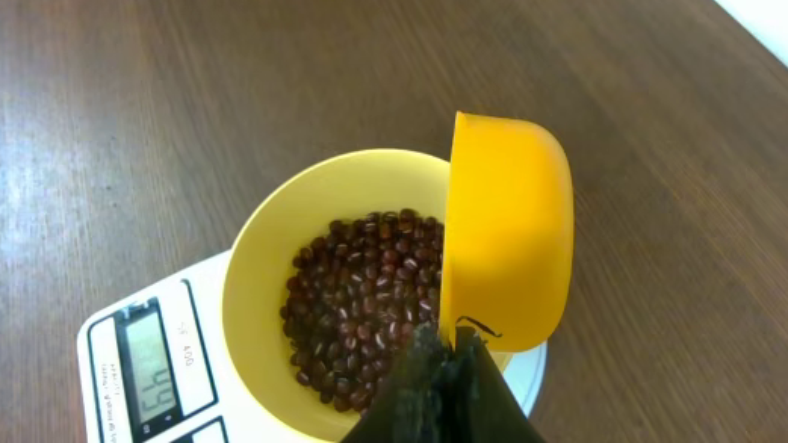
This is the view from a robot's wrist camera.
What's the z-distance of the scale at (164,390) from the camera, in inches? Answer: Roughly 9.1 in
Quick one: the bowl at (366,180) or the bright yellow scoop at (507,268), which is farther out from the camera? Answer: The bowl
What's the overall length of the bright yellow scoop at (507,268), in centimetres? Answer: Roughly 5.8 cm
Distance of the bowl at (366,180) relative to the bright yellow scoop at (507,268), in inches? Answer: Roughly 5.3 in
